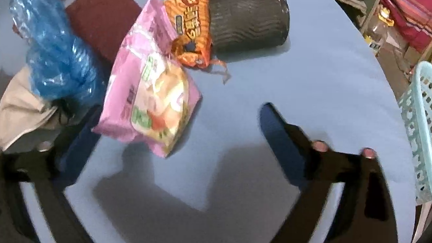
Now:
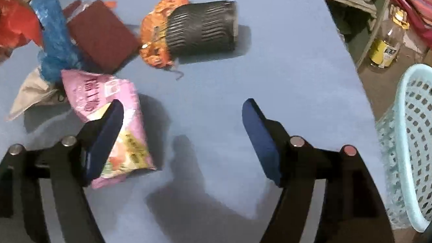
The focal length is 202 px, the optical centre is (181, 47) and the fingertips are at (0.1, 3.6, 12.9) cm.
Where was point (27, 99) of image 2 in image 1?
[13, 121]
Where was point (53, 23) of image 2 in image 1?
[48, 6]
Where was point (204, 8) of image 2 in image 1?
out of view
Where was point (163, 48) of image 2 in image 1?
[203, 44]
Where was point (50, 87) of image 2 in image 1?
[46, 105]
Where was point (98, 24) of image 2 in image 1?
[112, 10]
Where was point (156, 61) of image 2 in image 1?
[194, 61]
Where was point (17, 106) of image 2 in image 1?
[0, 132]
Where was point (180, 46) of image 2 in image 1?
[230, 41]
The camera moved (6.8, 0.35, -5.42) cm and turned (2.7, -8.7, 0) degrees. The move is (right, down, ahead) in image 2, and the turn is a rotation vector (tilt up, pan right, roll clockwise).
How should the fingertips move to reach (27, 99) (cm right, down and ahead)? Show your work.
In image 1: (13, 121)
Lens distortion: too large to triangulate
Depth by eye ~ 17.7 cm
Right of the camera ~ -17.8 cm
Down from the camera ~ 6.0 cm
From the fingertips = (right, down, depth) - fingertips = (-17.8, 6.0, 17.7) - (0.1, 3.6, 12.9) = (-17.9, 2.4, 4.8) cm
Between the fingers? no
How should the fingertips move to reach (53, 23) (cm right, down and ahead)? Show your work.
In image 1: (48, 6)
Lens distortion: too large to triangulate
Depth by eye ~ 17.9 cm
Right of the camera ~ -13.4 cm
Down from the camera ~ -2.5 cm
From the fingertips = (right, down, depth) - fingertips = (-13.4, -2.5, 17.9) - (0.1, 3.6, 12.9) = (-13.5, -6.1, 5.0) cm
Between the fingers? no
